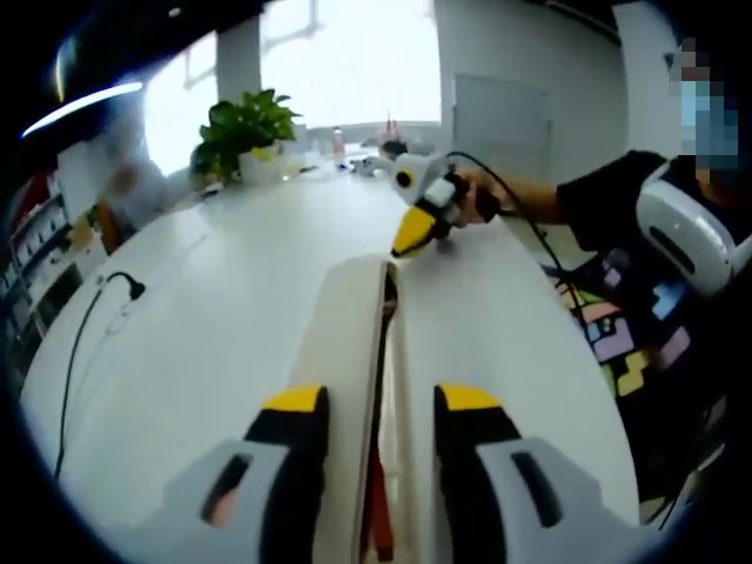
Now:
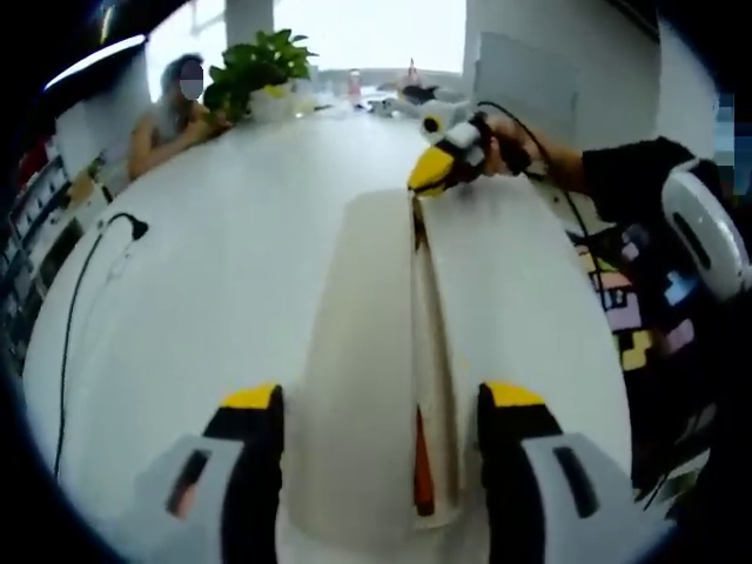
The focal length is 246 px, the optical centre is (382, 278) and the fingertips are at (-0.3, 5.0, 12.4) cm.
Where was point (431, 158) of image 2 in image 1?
[413, 220]
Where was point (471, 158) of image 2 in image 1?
[449, 216]
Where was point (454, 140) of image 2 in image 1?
[432, 199]
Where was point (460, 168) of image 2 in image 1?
[439, 227]
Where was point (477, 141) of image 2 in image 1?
[453, 197]
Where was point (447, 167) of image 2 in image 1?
[428, 228]
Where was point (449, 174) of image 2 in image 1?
[430, 234]
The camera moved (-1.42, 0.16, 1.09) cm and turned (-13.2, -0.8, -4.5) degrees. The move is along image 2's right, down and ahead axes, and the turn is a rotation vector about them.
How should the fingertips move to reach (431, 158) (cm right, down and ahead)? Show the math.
Match in image 1: (413, 220)
Lens distortion: too large to triangulate
Depth ≈ 19.2 cm
Right of the camera ≈ 4.2 cm
Down from the camera ≈ -10.4 cm
Offset = (right, down, depth) - fingertips = (4.2, -10.4, 19.2) - (-0.3, 5.0, 12.4) = (4.5, -15.4, 6.8) cm
Between the fingers? no
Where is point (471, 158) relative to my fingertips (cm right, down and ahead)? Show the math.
Match in image 1: (449, 216)
Lens distortion: too large to triangulate
Depth ≈ 21.0 cm
Right of the camera ≈ 8.8 cm
Down from the camera ≈ -11.9 cm
Offset = (right, down, depth) - fingertips = (8.8, -11.9, 21.0) - (-0.3, 5.0, 12.4) = (9.1, -16.9, 8.6) cm
Between the fingers? no
